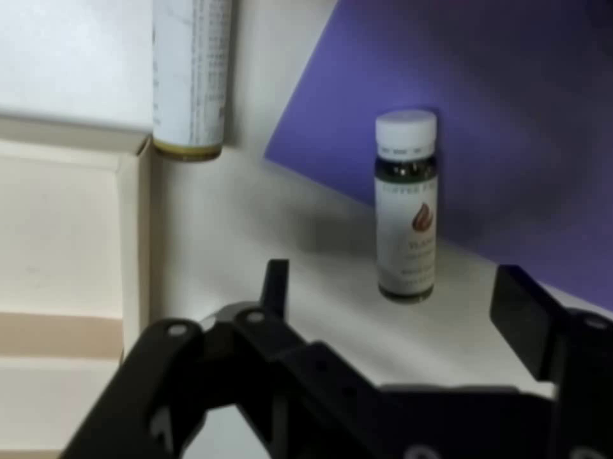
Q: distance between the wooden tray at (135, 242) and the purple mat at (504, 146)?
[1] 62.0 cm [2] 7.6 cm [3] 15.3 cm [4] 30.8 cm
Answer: 3
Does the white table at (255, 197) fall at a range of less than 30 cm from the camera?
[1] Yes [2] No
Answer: 1
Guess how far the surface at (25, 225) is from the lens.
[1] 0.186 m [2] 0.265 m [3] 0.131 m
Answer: 1
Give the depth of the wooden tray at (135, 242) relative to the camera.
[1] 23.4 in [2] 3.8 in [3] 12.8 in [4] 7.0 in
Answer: 4
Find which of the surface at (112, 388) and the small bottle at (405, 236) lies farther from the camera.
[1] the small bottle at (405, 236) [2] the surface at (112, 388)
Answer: 1
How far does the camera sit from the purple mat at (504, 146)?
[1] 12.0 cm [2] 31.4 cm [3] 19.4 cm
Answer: 3
